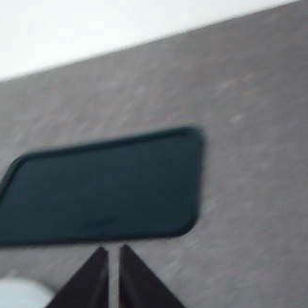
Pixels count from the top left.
Should the TCP slide left or right to align with the black tray at pixel (x=94, y=188)? Answer: left
How much reach is still needed along the approach axis to get level with the black tray at pixel (x=94, y=188) in inches? A rough figure will do. Answer: 13
